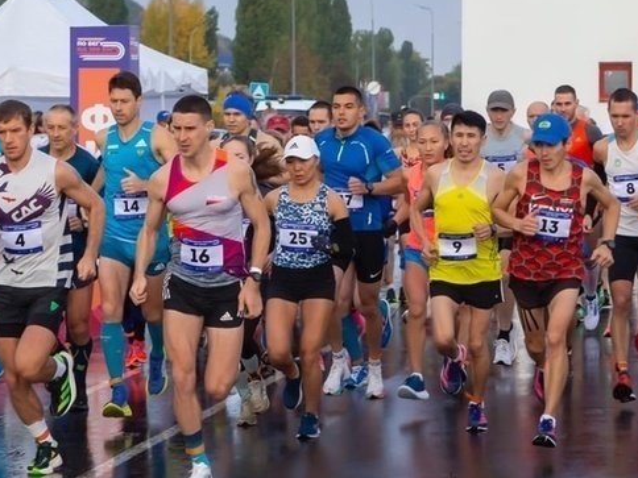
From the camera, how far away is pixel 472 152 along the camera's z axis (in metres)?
12.9

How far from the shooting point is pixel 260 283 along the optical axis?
39.5 feet

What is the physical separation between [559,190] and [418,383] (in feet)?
8.35

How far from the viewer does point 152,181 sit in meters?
11.1

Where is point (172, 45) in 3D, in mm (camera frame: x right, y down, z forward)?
(-5641, -7441, 76986)

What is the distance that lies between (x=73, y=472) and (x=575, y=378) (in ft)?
17.8

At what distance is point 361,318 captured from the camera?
15.7 metres

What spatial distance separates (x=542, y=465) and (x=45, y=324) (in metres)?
2.89

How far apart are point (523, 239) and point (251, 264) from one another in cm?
217

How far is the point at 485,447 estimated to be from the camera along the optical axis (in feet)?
39.6

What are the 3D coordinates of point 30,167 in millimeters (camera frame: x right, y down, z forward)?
(-1618, -400, 11238)

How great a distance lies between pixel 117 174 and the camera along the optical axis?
14.3m

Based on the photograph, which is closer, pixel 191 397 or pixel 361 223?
pixel 191 397

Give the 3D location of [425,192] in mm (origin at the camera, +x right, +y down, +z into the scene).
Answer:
(689, -300, 13122)

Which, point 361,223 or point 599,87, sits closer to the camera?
point 361,223

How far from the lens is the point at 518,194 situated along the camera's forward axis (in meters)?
12.5

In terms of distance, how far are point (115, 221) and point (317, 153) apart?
2.37 metres

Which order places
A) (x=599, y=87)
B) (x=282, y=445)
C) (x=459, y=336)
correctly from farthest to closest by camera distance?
1. (x=599, y=87)
2. (x=459, y=336)
3. (x=282, y=445)

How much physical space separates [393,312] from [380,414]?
767 cm

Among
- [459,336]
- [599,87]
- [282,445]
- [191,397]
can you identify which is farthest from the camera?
[599,87]

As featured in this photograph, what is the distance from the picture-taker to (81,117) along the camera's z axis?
23.6 m

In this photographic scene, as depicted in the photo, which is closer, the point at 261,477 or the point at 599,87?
the point at 261,477

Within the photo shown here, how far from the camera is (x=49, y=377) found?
11163 mm
